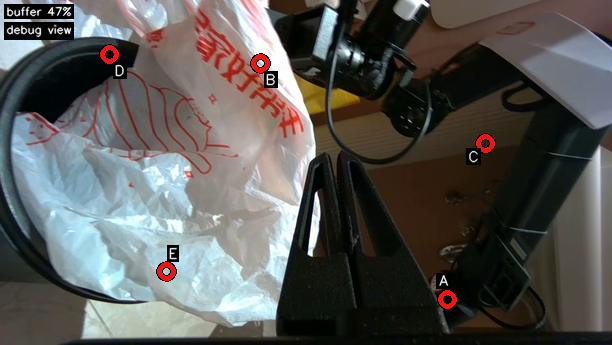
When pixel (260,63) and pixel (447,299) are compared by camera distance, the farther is pixel (447,299).
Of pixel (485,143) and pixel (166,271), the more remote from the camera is pixel (485,143).
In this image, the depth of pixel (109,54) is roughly 299 mm.
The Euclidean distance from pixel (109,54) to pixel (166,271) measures 218 mm.
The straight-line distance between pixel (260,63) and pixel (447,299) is 412 mm.
